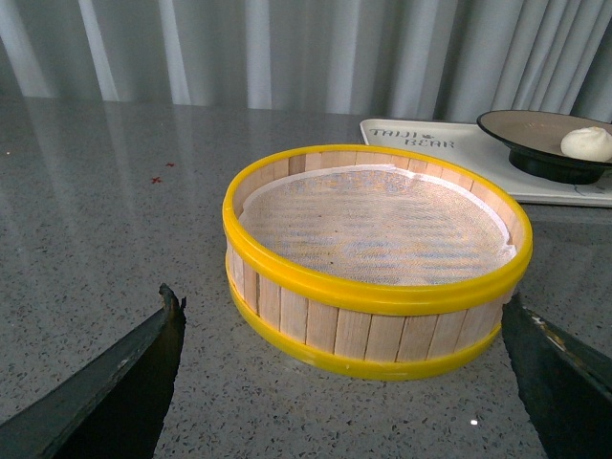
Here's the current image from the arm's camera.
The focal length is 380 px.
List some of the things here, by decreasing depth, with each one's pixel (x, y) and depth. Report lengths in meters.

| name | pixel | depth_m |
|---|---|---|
| white rectangular tray | [466, 145] | 0.611 |
| white bun | [592, 143] | 0.454 |
| round yellow wooden basket | [320, 319] | 0.213 |

